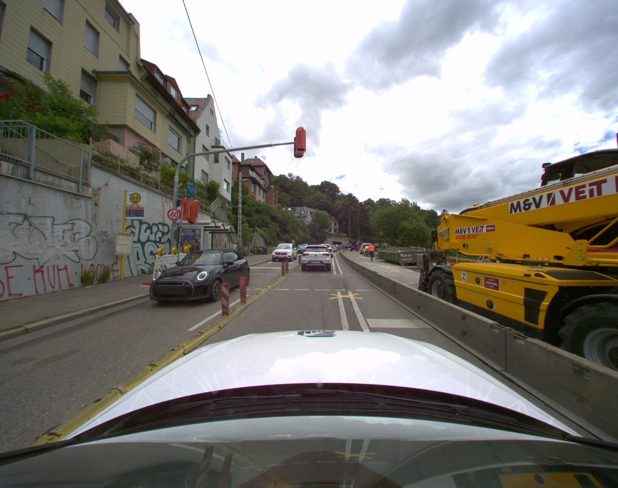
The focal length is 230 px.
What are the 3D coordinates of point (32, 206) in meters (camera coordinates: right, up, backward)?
(-7.87, 0.99, -6.47)

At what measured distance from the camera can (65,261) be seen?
284 inches

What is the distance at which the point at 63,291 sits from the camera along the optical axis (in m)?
6.95

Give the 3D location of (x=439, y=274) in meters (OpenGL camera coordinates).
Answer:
(2.76, -0.69, -5.05)

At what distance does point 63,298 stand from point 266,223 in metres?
38.1

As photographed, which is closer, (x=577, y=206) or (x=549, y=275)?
(x=549, y=275)

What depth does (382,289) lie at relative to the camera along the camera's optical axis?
780 centimetres

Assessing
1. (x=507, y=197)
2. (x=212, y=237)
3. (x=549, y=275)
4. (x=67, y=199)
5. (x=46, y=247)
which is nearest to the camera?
(x=549, y=275)

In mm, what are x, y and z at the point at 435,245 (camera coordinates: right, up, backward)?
(3101, -65, -5877)

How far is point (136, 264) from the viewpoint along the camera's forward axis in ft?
32.9

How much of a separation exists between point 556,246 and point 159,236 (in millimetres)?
14198

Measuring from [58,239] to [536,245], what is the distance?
39.0 ft

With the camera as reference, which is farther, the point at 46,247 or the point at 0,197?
the point at 46,247

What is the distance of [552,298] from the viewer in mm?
2785

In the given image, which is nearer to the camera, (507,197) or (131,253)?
(507,197)

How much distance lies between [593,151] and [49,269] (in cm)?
1254

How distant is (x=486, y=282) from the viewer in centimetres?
372

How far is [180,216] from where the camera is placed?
10.7 meters

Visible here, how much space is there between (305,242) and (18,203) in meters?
54.0

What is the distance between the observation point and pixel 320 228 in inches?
3009

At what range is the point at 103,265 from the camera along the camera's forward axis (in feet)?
27.6

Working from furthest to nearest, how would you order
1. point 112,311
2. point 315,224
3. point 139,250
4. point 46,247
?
1. point 315,224
2. point 139,250
3. point 46,247
4. point 112,311

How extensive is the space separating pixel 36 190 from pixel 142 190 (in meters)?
4.37
